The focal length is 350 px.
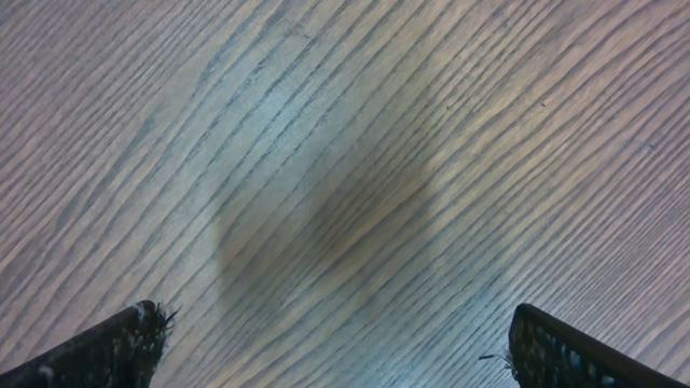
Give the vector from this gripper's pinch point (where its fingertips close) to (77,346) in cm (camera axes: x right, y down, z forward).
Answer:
(-5.0, -0.6, -2.9)

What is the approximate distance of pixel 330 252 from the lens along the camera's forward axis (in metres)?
0.189

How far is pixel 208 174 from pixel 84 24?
9.7 cm

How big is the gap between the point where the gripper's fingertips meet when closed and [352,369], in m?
0.118

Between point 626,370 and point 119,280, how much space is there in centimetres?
21.1

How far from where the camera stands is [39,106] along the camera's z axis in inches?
6.98

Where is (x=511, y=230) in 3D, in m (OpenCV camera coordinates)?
(0.094, 0.021, 0.192)

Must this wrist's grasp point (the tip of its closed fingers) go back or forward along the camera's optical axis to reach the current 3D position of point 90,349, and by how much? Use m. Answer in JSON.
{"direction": "back", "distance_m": 0.029}

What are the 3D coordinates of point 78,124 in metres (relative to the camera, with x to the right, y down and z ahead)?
(-0.136, -0.035, 0.179)

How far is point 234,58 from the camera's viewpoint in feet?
0.588

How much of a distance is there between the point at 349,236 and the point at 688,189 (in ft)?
0.629

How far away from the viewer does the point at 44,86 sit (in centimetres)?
17.7

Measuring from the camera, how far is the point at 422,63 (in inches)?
7.22

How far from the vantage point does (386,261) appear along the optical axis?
0.191 m

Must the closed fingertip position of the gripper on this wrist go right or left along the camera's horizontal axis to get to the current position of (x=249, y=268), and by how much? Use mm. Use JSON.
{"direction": "left", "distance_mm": 49}

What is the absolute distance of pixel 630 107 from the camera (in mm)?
190

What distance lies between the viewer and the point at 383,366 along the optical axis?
7.68 inches

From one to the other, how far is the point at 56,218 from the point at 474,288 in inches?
8.96

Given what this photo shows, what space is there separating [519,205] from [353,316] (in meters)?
0.110

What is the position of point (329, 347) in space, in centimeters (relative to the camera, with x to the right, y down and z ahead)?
(-0.7, 8.6, 19.3)

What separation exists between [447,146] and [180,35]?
0.493 feet

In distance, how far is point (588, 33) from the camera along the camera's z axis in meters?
0.185
